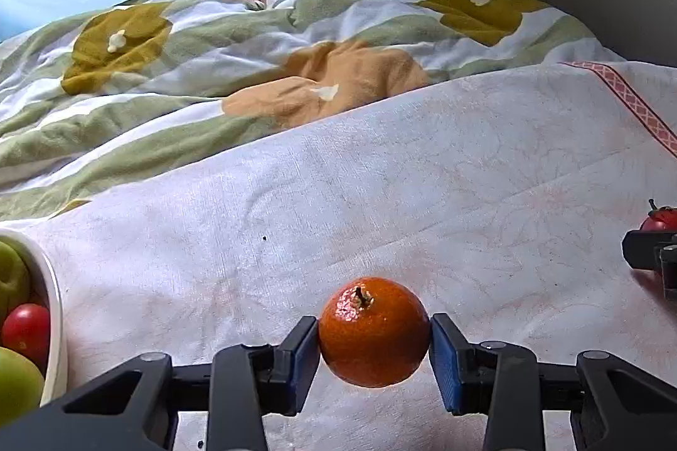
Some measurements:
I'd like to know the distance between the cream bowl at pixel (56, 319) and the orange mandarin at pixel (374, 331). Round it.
About 15 cm.
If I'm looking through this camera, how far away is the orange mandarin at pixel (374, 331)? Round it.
About 13 cm.
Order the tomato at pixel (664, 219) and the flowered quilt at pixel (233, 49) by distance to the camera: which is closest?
The tomato.
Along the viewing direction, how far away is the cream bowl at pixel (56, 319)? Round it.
About 17 cm.
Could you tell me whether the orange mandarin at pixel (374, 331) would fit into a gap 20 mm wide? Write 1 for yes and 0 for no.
0
